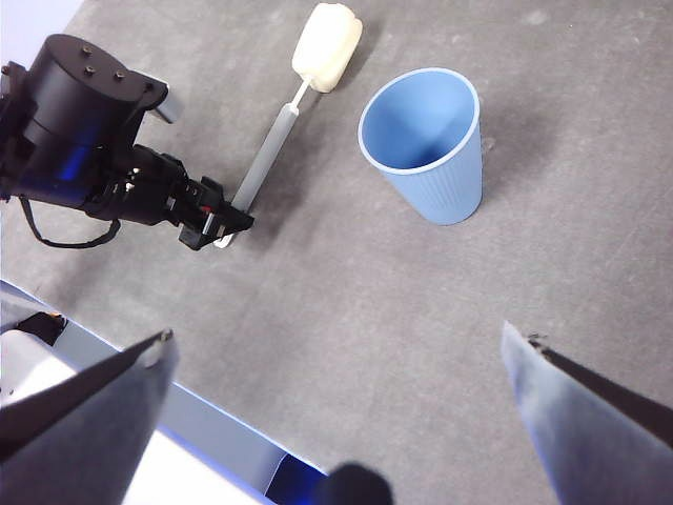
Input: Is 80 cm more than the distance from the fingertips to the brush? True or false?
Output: true
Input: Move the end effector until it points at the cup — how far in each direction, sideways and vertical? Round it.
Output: right 7 cm, up 1 cm
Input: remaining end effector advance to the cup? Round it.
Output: ~28 cm
